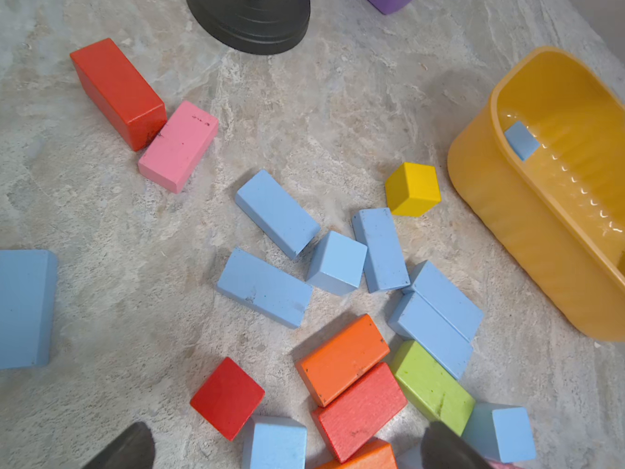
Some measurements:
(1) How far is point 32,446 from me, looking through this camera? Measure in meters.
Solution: Somewhere near 0.144 meters.
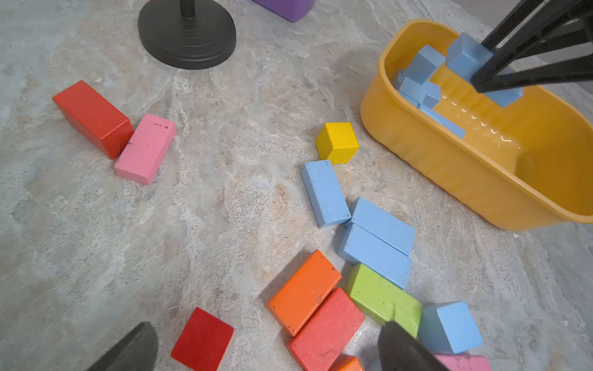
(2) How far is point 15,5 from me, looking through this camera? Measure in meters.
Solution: Somewhere near 0.242 meters.
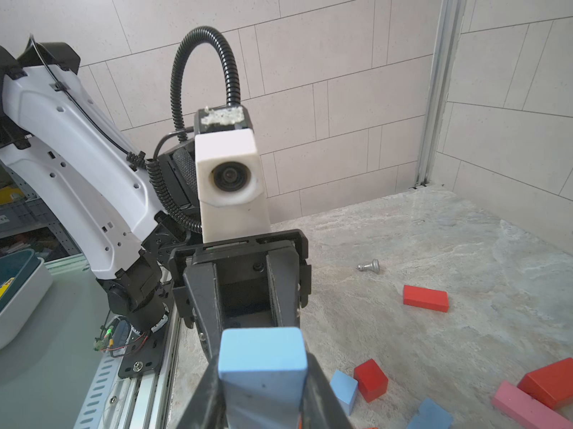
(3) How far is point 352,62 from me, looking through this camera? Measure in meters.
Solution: Somewhere near 0.632 meters.
